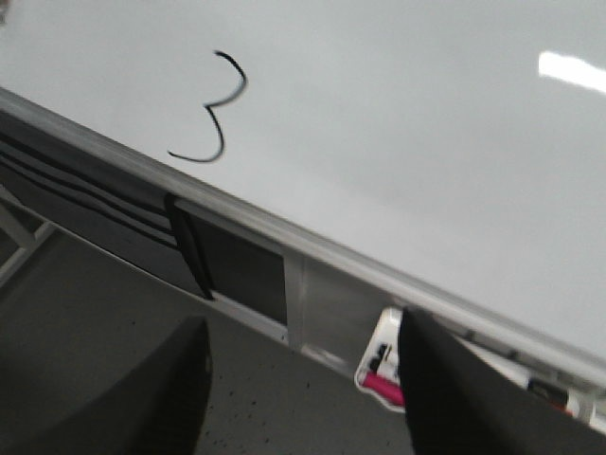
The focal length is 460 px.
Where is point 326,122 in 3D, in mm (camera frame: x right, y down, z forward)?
(12, -62, 301)

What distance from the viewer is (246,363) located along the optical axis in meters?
1.110

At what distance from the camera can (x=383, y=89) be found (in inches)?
11.00

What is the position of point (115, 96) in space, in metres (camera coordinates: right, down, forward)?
(-0.148, -0.093, 0.360)

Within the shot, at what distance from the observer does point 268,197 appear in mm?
337

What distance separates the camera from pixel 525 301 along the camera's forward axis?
28.9cm

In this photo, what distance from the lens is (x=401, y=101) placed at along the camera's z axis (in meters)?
0.277

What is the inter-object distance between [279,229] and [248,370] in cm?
85.0

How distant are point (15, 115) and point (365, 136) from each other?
311 mm

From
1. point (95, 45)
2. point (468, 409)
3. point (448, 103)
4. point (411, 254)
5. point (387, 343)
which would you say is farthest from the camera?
point (387, 343)

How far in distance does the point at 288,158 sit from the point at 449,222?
115 mm

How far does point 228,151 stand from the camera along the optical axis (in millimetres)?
337

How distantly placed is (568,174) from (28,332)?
1.248 meters

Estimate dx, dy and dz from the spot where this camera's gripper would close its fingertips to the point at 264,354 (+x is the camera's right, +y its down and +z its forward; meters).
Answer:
(-0.103, 0.299, 1.004)

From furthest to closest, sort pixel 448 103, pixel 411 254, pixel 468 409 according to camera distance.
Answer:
pixel 411 254 → pixel 448 103 → pixel 468 409

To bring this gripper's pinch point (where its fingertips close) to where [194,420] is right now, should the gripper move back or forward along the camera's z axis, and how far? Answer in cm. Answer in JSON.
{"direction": "back", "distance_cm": 2.1}

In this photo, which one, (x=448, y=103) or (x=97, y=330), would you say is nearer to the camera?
(x=448, y=103)

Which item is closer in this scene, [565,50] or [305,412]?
[565,50]

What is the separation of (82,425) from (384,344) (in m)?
0.394

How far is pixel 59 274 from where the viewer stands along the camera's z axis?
1.218 metres

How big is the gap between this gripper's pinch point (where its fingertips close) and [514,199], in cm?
19.9

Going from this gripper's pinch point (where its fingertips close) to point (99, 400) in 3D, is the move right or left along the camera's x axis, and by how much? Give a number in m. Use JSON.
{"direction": "left", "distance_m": 0.035}

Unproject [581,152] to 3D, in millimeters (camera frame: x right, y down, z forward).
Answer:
(146, -35, 249)

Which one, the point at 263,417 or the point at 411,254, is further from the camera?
the point at 263,417

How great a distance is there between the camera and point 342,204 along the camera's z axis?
315 mm

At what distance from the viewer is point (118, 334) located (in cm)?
114.5

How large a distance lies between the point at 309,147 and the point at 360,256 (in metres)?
0.083
